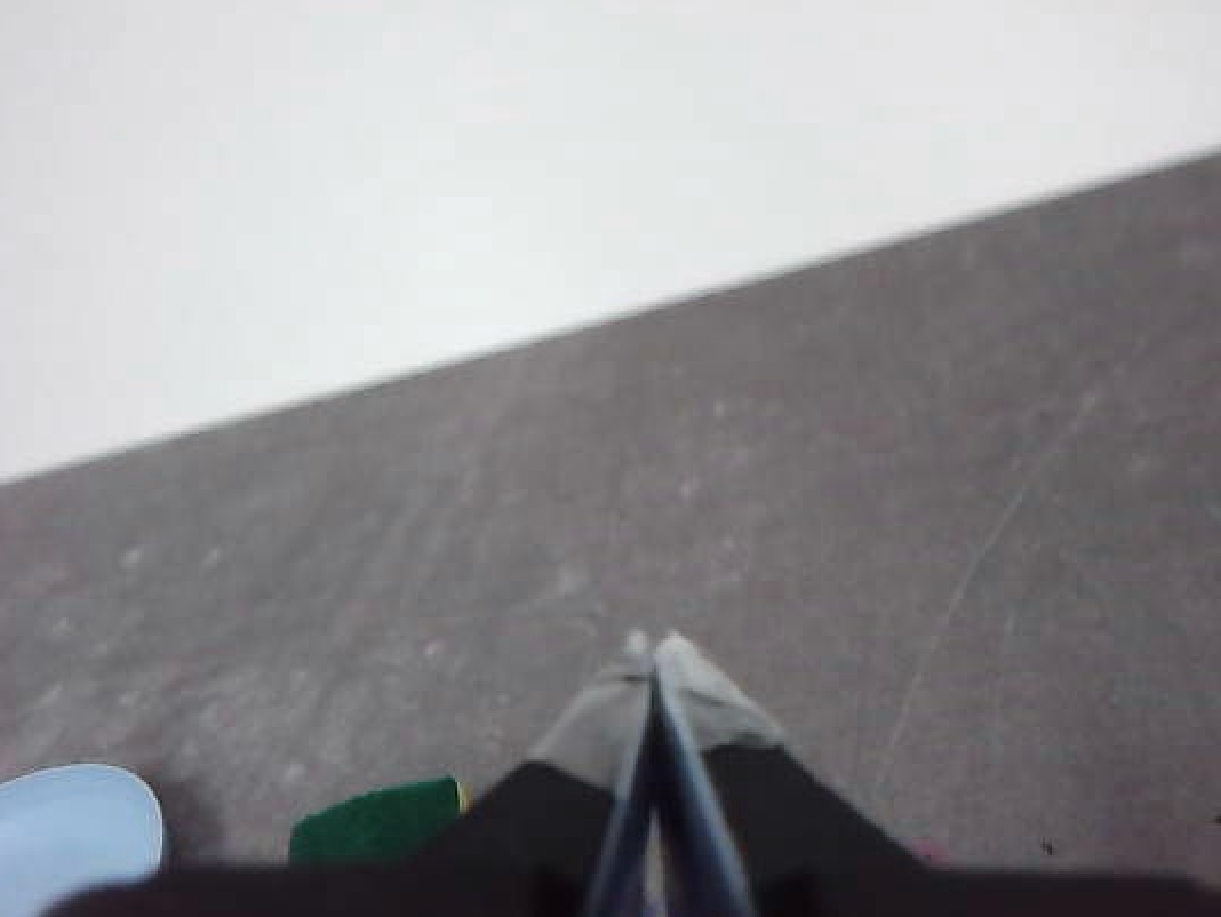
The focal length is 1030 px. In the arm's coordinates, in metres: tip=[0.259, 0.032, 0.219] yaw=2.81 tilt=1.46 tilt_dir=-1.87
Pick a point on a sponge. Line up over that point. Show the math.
Sponge: pixel (387, 824)
Spot straight below the gripper: below the picture
Offset right in the picture ~ -0.150 m
Offset up in the picture ~ 0.167 m
Picture right, in the arm's axes = (cos(yaw), sin(yaw)) = (cos(2.81), sin(2.81)) = (-0.946, 0.326)
Picture up, in the arm's axes = (-sin(yaw), cos(yaw)) = (-0.326, -0.946)
Move = offset right * picture right + offset up * picture up = -0.150 * (-0.946, 0.326) + 0.167 * (-0.326, -0.946) = (0.087, -0.207) m
New position = tip + move = (0.259, 0.032) + (0.087, -0.207) = (0.346, -0.175) m
Distance to move = sqrt(0.087**2 + (-0.207)**2) = 0.225 m
Lined up to begin with (within 0.02 m)? 0.225 >= 0.02, so no
